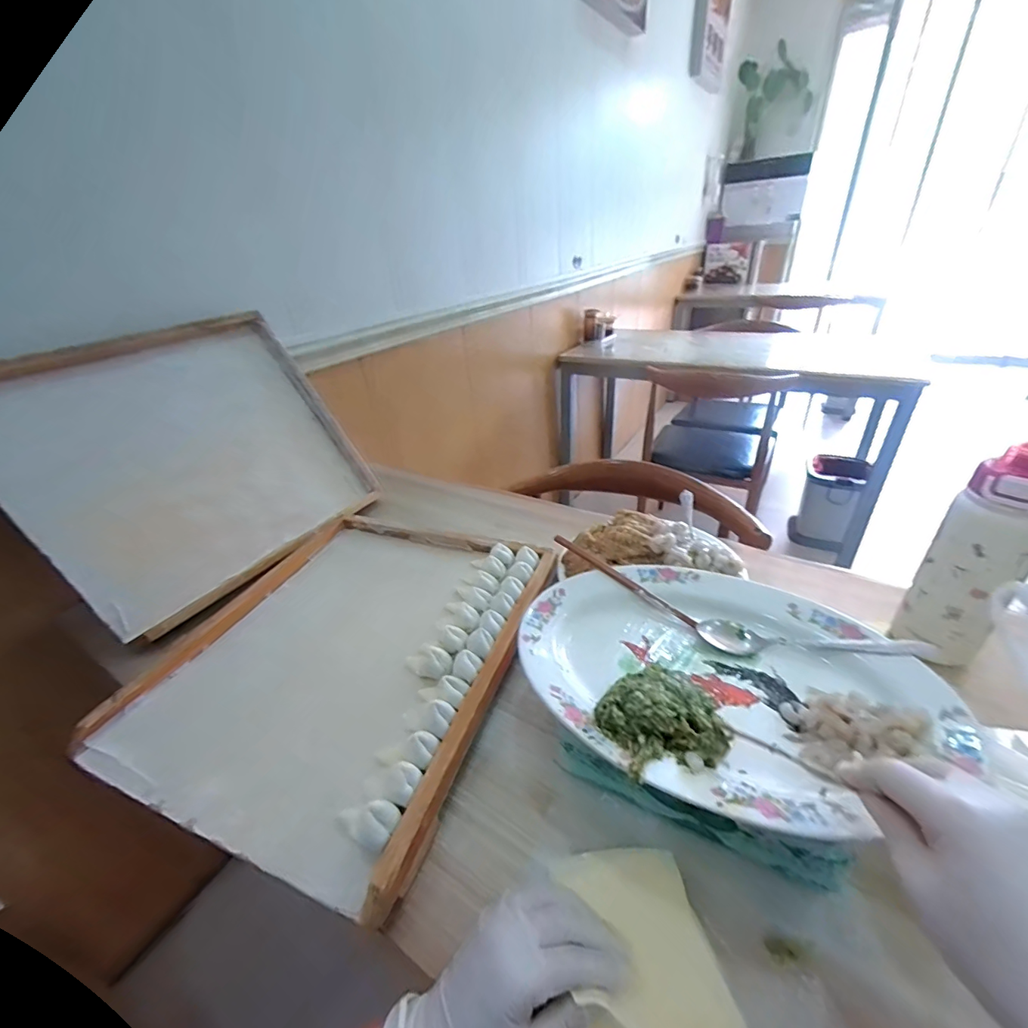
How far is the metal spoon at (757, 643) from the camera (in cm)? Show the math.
Edges: (695, 631), (933, 657)
Actual size across the line of sight ≈ 21.9 cm
Apparent size = √((933 - 695)² + (657 - 631)²) = 239 px
Focal length ≈ 450 px
Distance = focal length · actual size / apparent size = 450 · 21.9 / 239 = 41.2 cm
